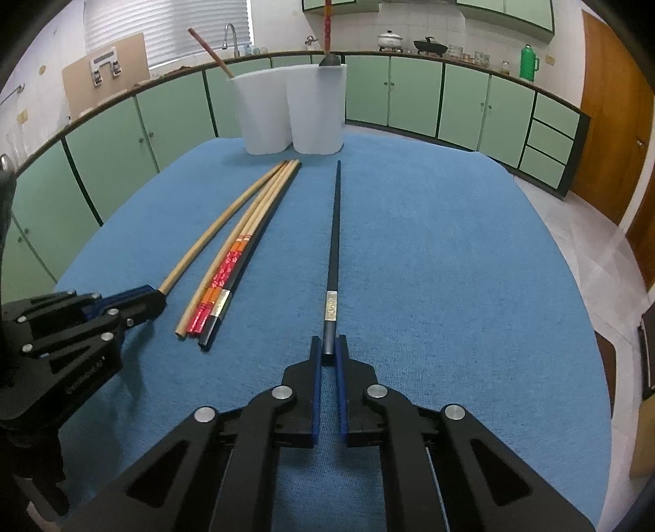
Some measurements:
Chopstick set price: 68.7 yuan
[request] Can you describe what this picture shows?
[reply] Black robot grippers reach over a blue-covered table with several chopsticks and a pair of white cups on it, in a kitchen with green cabinets.
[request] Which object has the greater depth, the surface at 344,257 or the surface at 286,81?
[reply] The farther one is the surface at 286,81.
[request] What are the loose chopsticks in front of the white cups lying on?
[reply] They are lying on the blue cloth covering the table.
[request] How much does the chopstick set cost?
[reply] 68.7 yuan
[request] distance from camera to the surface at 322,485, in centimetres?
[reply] 8.1cm or so.
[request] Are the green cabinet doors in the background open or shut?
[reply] The green cabinet doors are shut.
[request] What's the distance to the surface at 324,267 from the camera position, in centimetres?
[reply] The camera is 16.6cm from the surface at 324,267.
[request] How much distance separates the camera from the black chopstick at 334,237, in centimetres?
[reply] 18.0cm, roughly.
